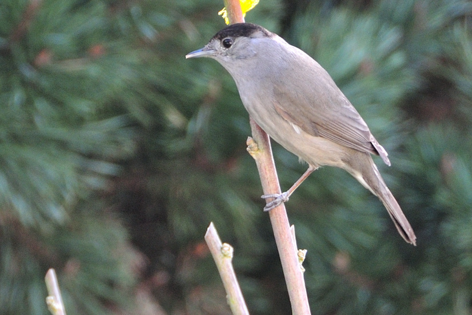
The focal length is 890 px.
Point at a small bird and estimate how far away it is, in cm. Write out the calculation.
Position in the image: (302, 110)
Edge pixels: (223, 30), (415, 244)
Size in pixels = √((415 - 223)² + (244 - 30)²) = 288 px
True size ≈ 12.7 cm
Depth = focal length · true size / size in pixels = 890 · 12.7 / 288 = 39.2 cm
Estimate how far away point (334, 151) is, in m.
0.401
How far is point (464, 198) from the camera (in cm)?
43.2
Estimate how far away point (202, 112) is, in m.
0.421
